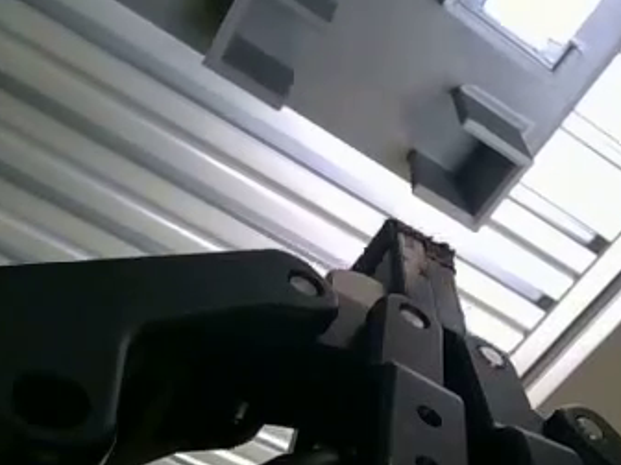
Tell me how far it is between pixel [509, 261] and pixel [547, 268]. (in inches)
Close to 0.8 inches.
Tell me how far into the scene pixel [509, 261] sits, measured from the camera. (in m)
Somewhere near 0.352 metres.
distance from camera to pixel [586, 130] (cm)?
The depth is 31.9 centimetres.
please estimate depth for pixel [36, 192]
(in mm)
About 353 millimetres from the camera.
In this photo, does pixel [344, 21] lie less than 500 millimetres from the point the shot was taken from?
yes
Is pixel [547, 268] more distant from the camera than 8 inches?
yes
